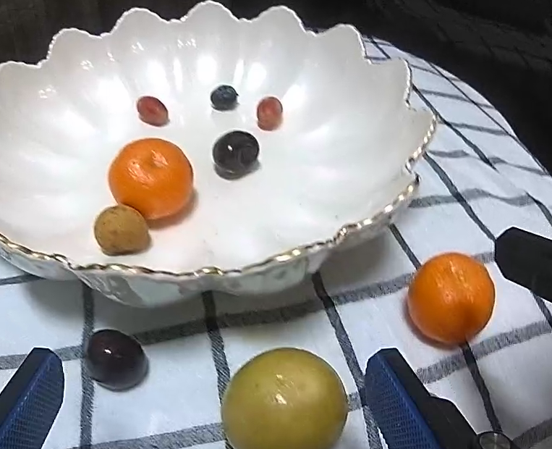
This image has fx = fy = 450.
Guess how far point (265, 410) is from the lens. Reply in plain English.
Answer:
Point (265, 410) lies at roughly 14.1 cm from the camera.
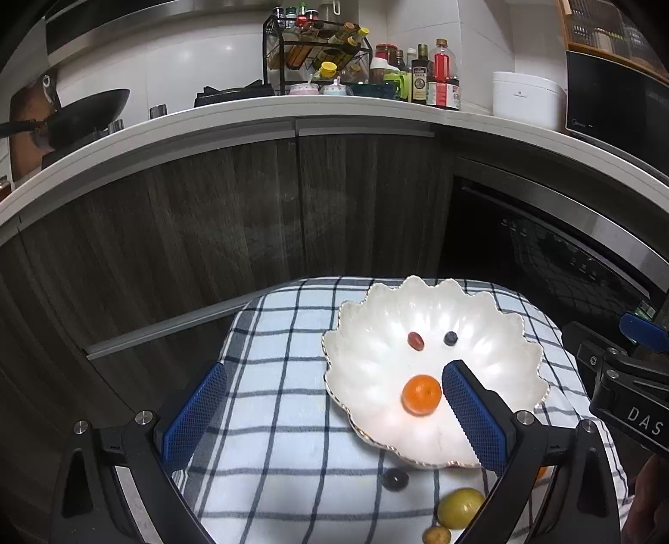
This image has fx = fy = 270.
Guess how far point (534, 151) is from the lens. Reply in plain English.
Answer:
Point (534, 151) lies at roughly 38.1 cm from the camera.
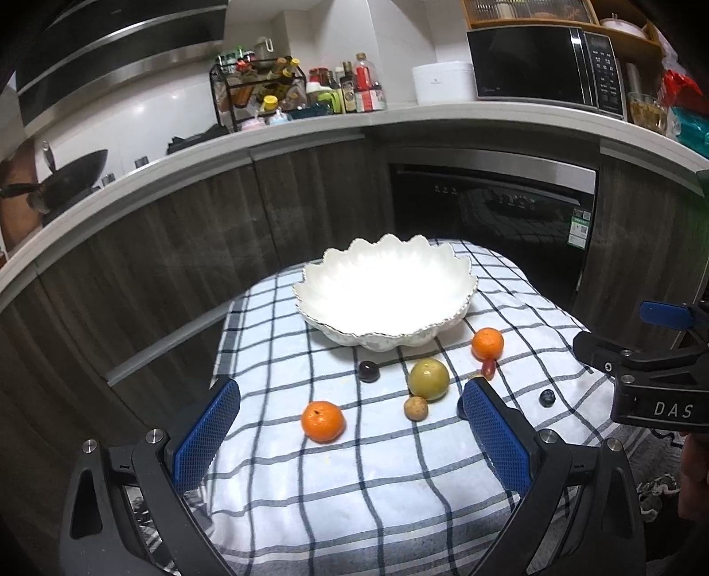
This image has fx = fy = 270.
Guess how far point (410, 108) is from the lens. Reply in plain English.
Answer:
Point (410, 108) lies at roughly 55.2 cm from the camera.
